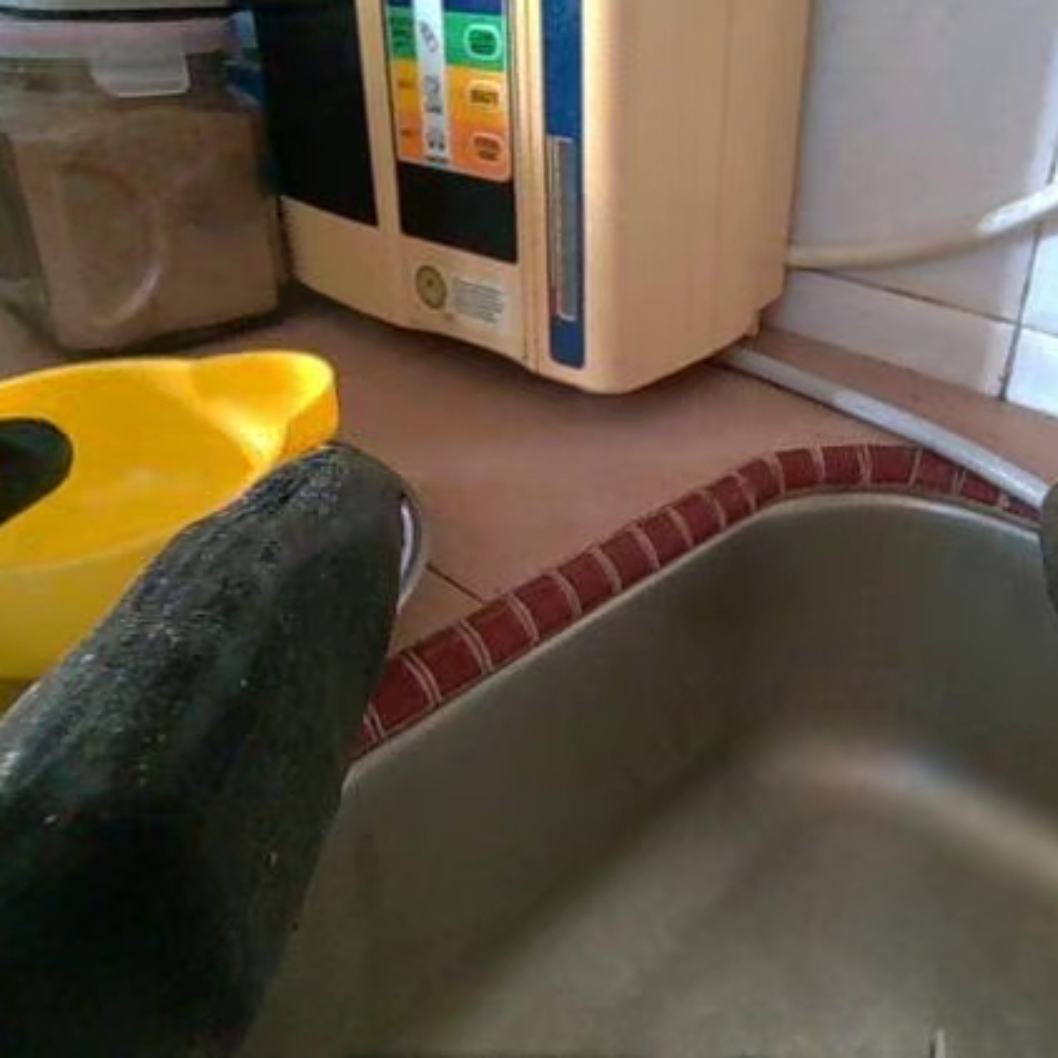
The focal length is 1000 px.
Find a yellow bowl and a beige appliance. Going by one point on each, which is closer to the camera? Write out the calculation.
Yellow bowl: pixel (171, 437), depth: about 28.6 cm
Beige appliance: pixel (532, 73), depth: about 35.3 cm
Comparison: 28.6 < 35.3
Answer: yellow bowl
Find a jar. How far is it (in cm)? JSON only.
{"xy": [109, 141], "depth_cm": 41.5}
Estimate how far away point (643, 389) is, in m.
0.443
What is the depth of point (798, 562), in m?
0.391
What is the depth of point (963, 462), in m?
0.385
